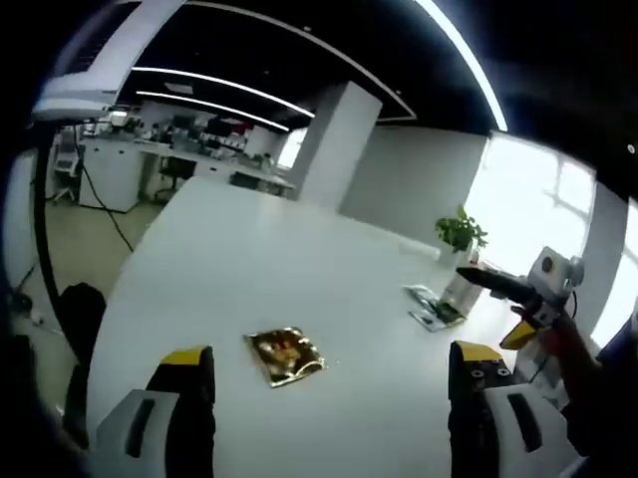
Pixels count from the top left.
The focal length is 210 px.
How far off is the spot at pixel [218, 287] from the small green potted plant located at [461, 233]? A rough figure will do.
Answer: 1221 millimetres
